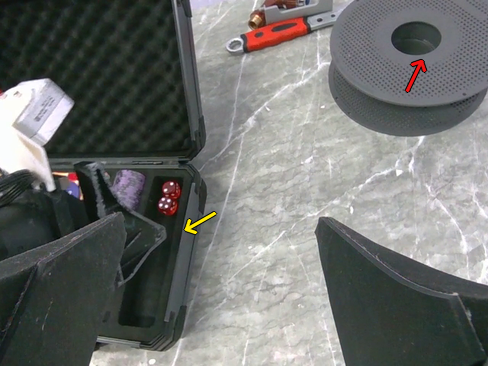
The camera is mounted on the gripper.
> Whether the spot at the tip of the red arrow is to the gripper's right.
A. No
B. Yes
B.
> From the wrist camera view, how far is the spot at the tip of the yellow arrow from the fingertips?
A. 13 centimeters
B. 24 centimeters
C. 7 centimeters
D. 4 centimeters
B.
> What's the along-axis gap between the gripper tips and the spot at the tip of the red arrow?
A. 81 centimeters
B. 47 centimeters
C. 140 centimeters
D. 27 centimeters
D.
